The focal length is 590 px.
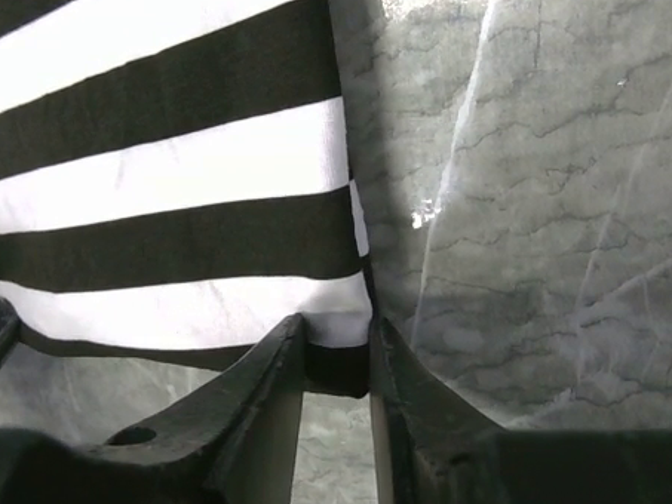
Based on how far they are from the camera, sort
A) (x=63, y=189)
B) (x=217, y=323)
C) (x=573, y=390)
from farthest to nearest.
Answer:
1. (x=63, y=189)
2. (x=217, y=323)
3. (x=573, y=390)

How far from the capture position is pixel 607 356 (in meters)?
0.119

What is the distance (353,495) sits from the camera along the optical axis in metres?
0.181

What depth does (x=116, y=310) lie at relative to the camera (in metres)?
0.192

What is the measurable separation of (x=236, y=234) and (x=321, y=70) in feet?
0.159

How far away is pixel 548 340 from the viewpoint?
0.125 meters

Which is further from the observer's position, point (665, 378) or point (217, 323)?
point (217, 323)

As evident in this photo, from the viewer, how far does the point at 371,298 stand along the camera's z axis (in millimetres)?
143

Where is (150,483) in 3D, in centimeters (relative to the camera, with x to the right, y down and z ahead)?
(-1.5, 1.9, 4.8)

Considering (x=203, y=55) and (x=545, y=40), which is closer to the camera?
(x=545, y=40)

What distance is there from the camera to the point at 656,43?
0.312ft

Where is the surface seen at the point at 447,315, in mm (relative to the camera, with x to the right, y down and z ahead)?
(26, 15, 137)

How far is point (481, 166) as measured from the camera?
0.393ft

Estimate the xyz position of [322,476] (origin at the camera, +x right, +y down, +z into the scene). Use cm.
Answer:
(-0.4, 7.2, 18.5)

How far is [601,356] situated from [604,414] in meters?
0.014

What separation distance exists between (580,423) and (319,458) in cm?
8.6

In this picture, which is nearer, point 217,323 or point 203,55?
point 203,55

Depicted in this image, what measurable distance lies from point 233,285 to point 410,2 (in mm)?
83

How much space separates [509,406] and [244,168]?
3.36 inches

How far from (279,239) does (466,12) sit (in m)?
0.065

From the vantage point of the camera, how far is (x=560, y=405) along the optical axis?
5.09 inches

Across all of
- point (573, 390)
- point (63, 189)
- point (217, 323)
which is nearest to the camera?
point (573, 390)

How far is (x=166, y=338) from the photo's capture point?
0.183 m
